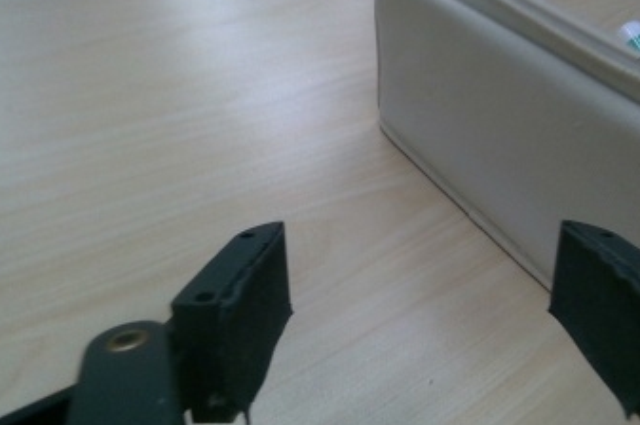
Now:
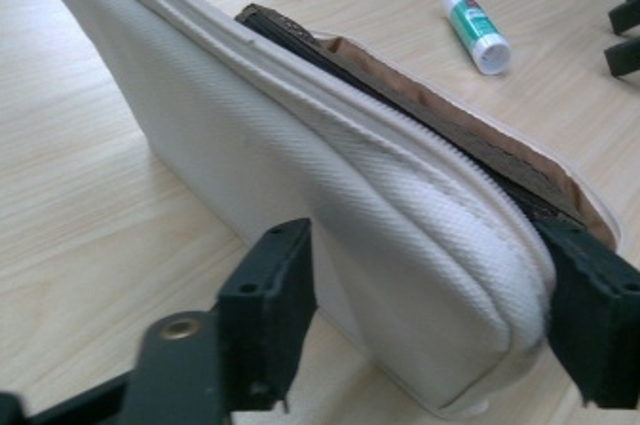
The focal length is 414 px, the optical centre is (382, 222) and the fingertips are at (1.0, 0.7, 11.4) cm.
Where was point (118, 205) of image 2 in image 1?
[365, 174]
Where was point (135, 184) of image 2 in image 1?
[377, 160]
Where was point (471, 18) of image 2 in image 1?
out of view
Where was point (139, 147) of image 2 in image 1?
[371, 132]
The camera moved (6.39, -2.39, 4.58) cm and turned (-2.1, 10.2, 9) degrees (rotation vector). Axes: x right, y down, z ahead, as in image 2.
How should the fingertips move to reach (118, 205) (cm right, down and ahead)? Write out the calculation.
Same point in image 1: (365, 174)
Lens distortion: small
With the camera's turn undone = (365, 174) rotated by (2.1, -10.2, -9) degrees = (281, 166)
Parallax in x = 281 - 118 = 163 px
Pixels from centre = 281 - 382 = -101 px
Depth = (focal length * move right - pixels from centre * move ahead) / parallax = (414 * 6.39 - (-101) * 4.58) / 163 = (2645.46 - (-462.58)) / 163 = 3108.04 / 163 = 19.1 cm
Right of the camera = (x - centre x) * depth / focal length = (118 - 382) * 19.1 / 414 = -12.2 cm
Down from the camera = (y - centre y) * depth / focal length = (205 - 222) * 19.1 / 414 = -0.8 cm
From the fingertips = (right, down, depth) - fingertips = (-12.2, -0.8, 19.1) - (1.0, 0.7, 11.4) = (-13.2, -1.5, 7.7) cm
Between the fingers? no
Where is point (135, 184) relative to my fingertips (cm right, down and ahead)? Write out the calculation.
Same point in image 1: (377, 160)
Lens distortion: small
With the camera's turn undone = (377, 160) rotated by (2.1, -10.2, -9) degrees = (291, 150)
Parallax in x = 291 - 135 = 156 px
Pixels from centre = 291 - 382 = -91 px
Depth = (focal length * move right - pixels from centre * move ahead) / parallax = (414 * 6.39 - (-91) * 4.58) / 156 = (2645.46 - (-416.78)) / 156 = 3062.24 / 156 = 19.6 cm
Right of the camera = (x - centre x) * depth / focal length = (135 - 382) * 19.6 / 414 = -11.7 cm
Down from the camera = (y - centre y) * depth / focal length = (184 - 222) * 19.6 / 414 = -1.8 cm
From the fingertips = (right, down, depth) - fingertips = (-11.7, -1.8, 19.6) - (1.0, 0.7, 11.4) = (-12.7, -2.5, 8.2) cm
Between the fingers? no
